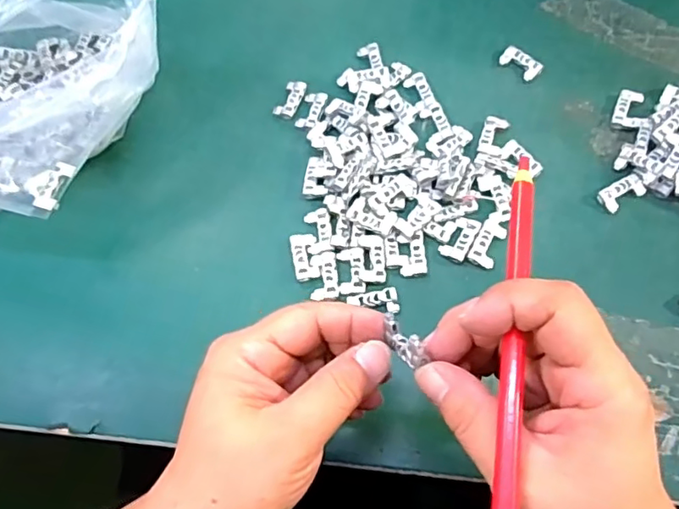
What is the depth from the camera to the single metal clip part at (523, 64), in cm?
41.4
